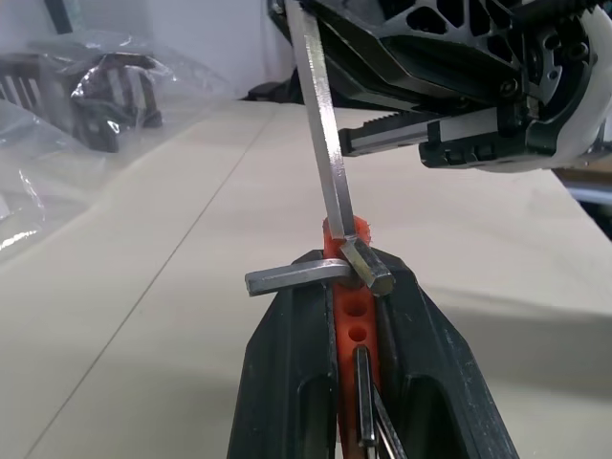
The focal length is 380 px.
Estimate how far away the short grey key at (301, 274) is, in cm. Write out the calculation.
Physical size ≈ 2.0 cm
Opposite edges: (247, 285), (348, 265)
Apparent size = sqrt((348 - 247)^2 + (285 - 265)^2) = 103 px
Distance from the camera = focal length * physical size / apparent size = 380 * 2.0 / 103 = 7.4 cm
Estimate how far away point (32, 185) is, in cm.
35.0
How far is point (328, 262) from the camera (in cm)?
7.4
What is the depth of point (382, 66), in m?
0.08
